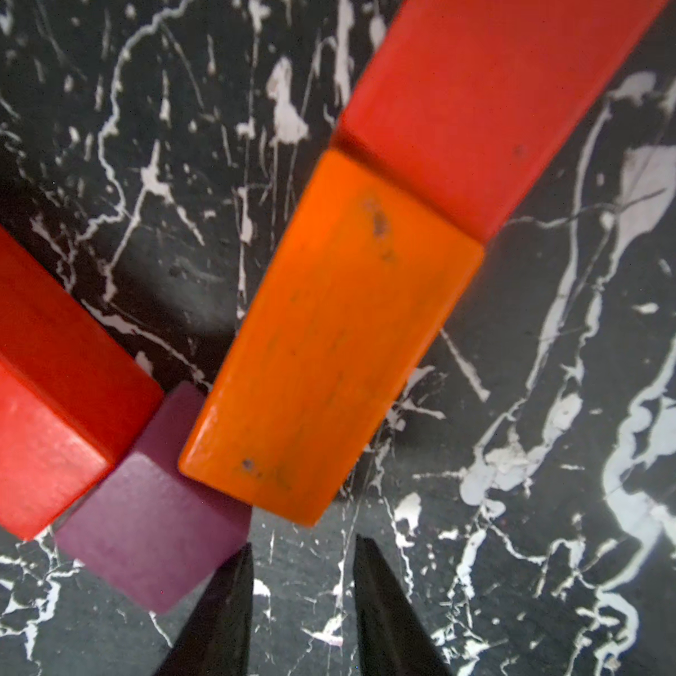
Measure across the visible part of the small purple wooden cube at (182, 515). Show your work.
True size ~ 2.8 cm
Edge pixels: (121, 463), (230, 556)
Apparent size = sqrt((230 - 121)**2 + (556 - 463)**2) = 143 px
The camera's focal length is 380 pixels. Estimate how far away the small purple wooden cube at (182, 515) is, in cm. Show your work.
Distance = focal length * true size / apparent size = 380 * 2.8 / 143 = 7.4 cm
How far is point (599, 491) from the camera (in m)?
0.11
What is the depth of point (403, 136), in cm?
5.5
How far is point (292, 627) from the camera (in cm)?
12.6
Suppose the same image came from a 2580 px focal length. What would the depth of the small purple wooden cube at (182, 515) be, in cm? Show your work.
Distance = focal length * true size / apparent size = 2580 * 2.8 / 143 = 50.5 cm
